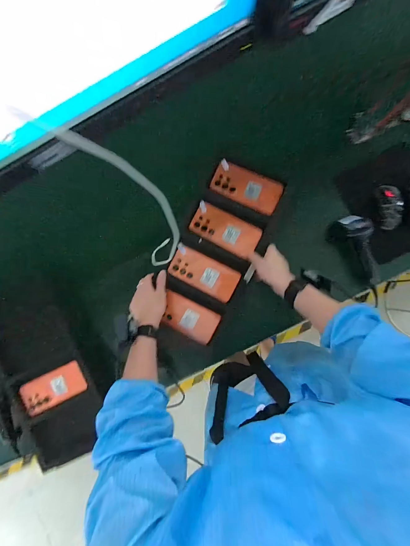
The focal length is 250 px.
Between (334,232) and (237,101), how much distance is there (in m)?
0.39

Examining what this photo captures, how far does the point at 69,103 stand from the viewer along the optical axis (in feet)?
0.68

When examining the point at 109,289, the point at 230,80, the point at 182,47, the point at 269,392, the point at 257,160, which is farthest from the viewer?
the point at 109,289

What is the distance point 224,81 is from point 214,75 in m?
0.02

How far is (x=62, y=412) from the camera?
68.3 centimetres

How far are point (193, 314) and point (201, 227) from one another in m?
0.22

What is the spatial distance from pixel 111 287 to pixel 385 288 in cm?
133.4

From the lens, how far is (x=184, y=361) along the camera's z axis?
66.8 cm

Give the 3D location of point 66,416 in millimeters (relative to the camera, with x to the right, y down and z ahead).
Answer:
(-384, 397, 687)

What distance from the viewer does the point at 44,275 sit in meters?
0.60

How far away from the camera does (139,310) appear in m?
0.56

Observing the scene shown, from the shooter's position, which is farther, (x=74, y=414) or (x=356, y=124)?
(x=74, y=414)

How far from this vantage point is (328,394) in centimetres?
39.4

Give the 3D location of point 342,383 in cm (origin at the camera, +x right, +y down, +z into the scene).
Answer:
(21.5, 17.3, 38.7)

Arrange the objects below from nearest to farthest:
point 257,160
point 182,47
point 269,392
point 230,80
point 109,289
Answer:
point 182,47 → point 269,392 → point 230,80 → point 257,160 → point 109,289

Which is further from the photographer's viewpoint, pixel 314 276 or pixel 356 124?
pixel 356 124

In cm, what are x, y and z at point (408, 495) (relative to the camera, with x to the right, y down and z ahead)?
(16.7, 18.3, 20.4)

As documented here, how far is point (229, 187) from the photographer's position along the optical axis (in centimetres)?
60.4

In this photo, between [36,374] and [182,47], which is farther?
[36,374]

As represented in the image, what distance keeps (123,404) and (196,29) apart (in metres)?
0.45

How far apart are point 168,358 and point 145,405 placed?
283 millimetres

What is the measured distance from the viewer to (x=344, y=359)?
39.0 centimetres

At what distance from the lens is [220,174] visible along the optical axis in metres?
0.62
